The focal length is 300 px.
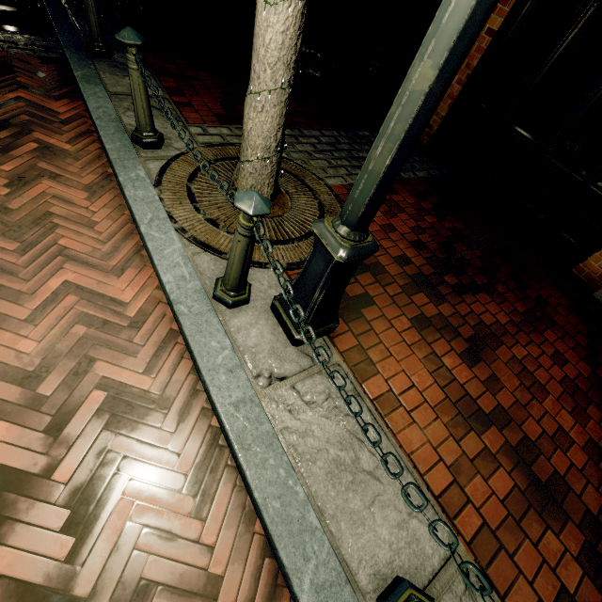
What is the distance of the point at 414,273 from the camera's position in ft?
9.87

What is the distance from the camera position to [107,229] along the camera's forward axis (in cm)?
240

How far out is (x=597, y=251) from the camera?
379 cm

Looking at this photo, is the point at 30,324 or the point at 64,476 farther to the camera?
the point at 30,324

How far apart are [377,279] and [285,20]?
6.48 ft

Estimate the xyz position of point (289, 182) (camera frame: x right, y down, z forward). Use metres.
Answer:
(-0.13, -1.28, 3.27)

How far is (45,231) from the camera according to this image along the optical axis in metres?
2.23

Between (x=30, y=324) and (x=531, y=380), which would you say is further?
(x=531, y=380)

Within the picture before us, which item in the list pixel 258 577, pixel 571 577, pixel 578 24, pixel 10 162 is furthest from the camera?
pixel 578 24

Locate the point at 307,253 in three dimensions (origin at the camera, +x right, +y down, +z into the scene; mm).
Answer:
(54, -422, 2676)

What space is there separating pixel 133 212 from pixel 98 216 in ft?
1.05

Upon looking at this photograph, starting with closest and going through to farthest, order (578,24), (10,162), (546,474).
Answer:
(546,474), (10,162), (578,24)

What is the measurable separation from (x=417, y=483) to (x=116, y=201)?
3.10m

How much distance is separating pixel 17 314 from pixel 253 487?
1.75 metres

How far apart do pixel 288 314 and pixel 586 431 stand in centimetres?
261

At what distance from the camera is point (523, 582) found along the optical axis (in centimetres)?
166

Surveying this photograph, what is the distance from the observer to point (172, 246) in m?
2.29

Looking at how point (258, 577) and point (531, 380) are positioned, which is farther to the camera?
point (531, 380)

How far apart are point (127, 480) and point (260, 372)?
86 cm

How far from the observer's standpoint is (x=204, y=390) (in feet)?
6.18

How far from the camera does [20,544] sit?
1292 millimetres

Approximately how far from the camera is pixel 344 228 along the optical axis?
1.51 metres

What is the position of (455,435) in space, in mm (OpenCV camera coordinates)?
(1063, 928, 2068)
